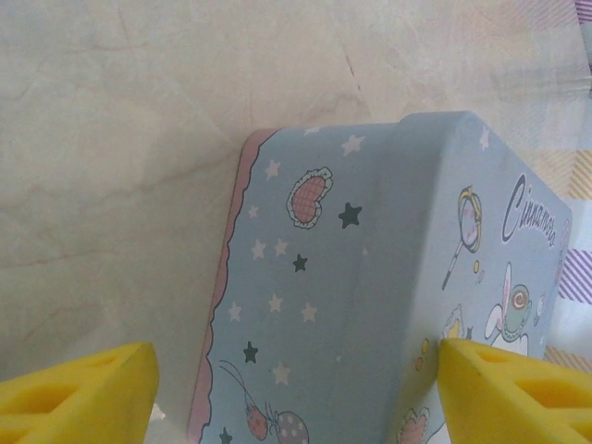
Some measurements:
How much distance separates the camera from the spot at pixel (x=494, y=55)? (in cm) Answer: Approx. 28.1 cm
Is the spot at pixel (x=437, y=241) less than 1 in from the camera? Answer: Nope
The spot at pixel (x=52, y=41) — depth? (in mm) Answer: Approx. 87 mm
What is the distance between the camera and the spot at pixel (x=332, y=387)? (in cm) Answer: Approx. 8.9 cm
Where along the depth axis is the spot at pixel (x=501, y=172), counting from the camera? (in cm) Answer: Approx. 10.2 cm
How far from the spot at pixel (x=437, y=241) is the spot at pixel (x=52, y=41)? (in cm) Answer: Approx. 10.3 cm
